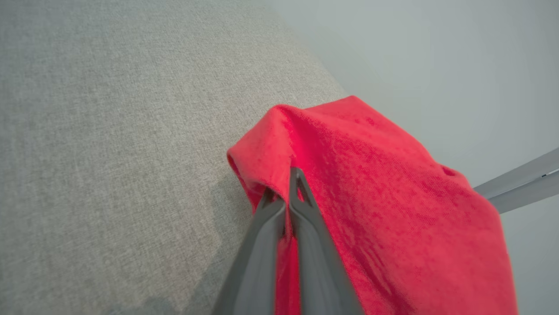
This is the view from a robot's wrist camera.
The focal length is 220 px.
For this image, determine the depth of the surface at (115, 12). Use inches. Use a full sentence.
In this image, the depth of the surface at (115, 12) is roughly 8.6 inches.
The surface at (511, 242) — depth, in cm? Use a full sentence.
The z-distance from the camera to the surface at (511, 242) is 43.2 centimetres.
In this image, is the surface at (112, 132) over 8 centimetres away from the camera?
yes
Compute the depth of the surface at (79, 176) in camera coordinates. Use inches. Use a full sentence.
In camera coordinates, the surface at (79, 176) has a depth of 5.1 inches.
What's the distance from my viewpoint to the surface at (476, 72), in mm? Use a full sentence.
From where the picture was taken, the surface at (476, 72) is about 410 millimetres away.
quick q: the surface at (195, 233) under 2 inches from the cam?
no
